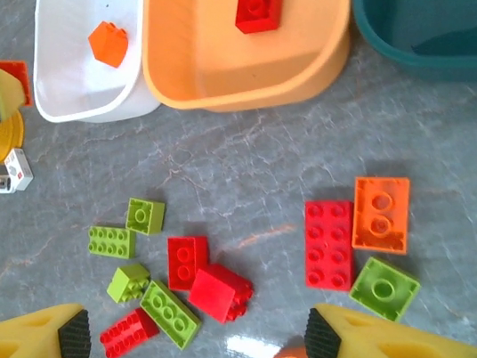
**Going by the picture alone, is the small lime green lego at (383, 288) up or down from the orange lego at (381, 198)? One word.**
down

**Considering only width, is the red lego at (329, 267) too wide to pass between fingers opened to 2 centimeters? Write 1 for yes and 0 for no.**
1

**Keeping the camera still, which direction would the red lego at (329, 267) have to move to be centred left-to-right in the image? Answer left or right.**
left

